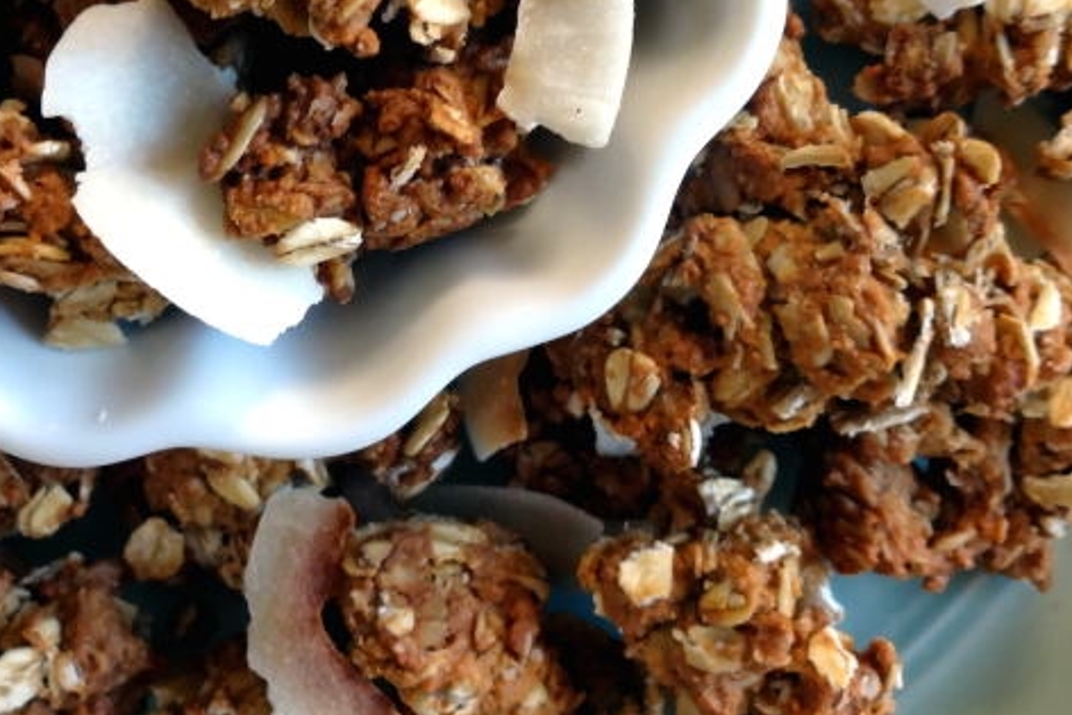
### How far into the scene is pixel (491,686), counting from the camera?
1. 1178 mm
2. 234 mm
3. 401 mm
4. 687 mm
2. 234 mm

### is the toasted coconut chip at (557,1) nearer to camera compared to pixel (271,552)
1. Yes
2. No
1. Yes

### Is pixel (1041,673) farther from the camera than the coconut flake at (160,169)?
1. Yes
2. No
1. Yes

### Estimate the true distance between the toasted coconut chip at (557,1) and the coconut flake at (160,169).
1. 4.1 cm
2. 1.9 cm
1. 4.1 cm

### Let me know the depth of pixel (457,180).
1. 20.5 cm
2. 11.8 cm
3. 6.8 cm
1. 20.5 cm

